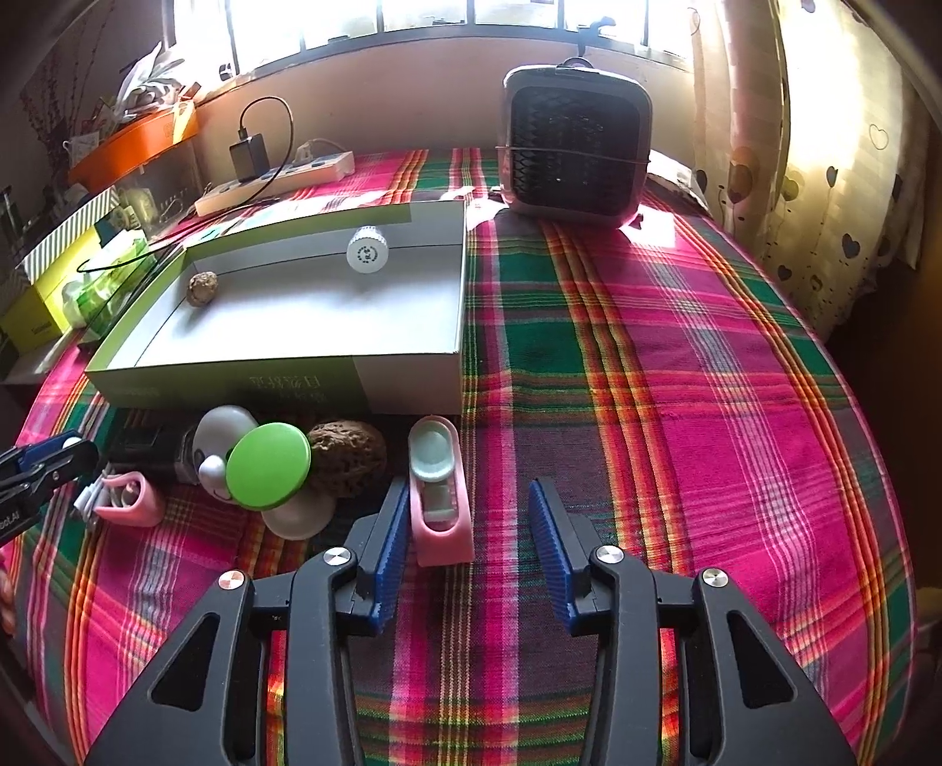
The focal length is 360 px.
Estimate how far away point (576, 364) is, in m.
0.167
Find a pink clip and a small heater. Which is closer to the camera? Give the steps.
Pink clip: at (440, 509), depth ≈ 10.7 cm
Small heater: at (577, 123), depth ≈ 19.5 cm
Compare the depths: 10.7 < 19.5
Closer: pink clip
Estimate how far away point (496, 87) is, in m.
0.404
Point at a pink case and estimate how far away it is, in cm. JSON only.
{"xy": [453, 546], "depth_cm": 10.4}
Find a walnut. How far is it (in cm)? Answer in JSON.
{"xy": [348, 451], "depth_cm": 11.3}
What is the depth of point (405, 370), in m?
0.128
